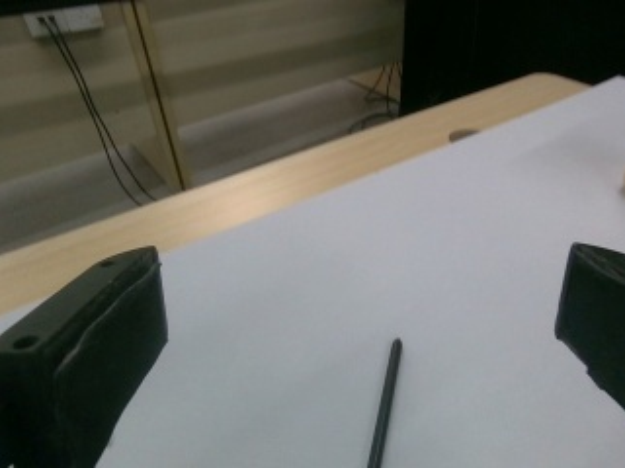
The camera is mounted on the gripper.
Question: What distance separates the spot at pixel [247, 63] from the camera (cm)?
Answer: About 144.4 cm.

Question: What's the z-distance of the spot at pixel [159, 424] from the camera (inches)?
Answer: About 8.2 in.

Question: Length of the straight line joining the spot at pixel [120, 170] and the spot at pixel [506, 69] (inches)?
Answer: About 50.1 in.

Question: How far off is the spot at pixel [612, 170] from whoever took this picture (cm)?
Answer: About 36.9 cm.

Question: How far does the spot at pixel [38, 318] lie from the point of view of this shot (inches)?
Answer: About 2.5 in.

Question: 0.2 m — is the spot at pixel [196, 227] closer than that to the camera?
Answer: No.

